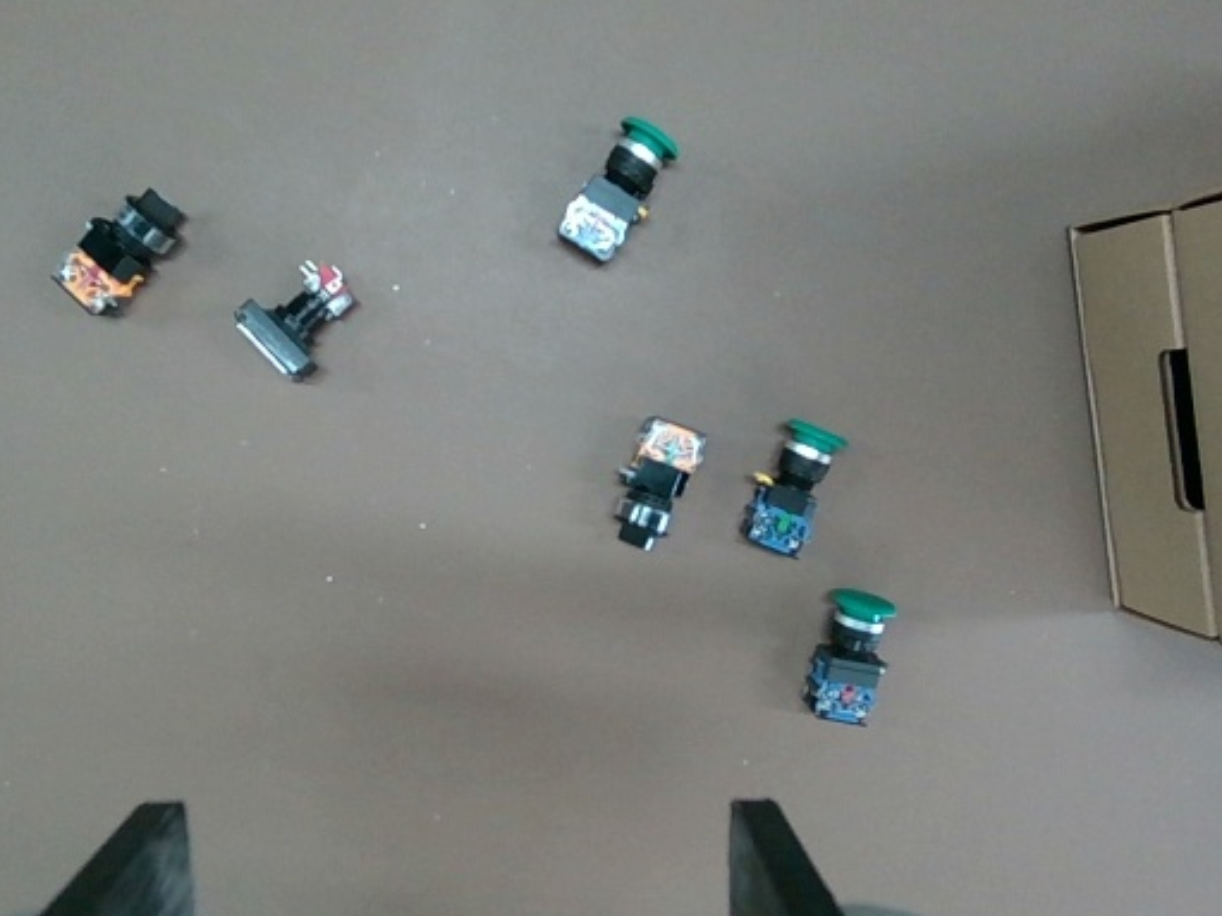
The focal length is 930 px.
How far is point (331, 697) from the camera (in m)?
0.589
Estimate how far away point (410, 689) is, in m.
0.589
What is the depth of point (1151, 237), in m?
0.489
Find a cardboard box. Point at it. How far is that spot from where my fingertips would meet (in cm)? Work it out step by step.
Where the fingertips would meet: at (459, 831), depth: about 16.4 cm
Cardboard box: at (1180, 281), depth: about 47.3 cm
Forward = object depth - fingertip depth = 47.3 - 16.4 = 30.9 cm
Right of the fingertips: about 35.2 cm
Down from the fingertips: about -17.0 cm
Distance = sqrt(forward^2 + right^2 + down^2) = sqrt(30.9^2 + 35.2^2 + (-17.0)^2) = 49.8 cm
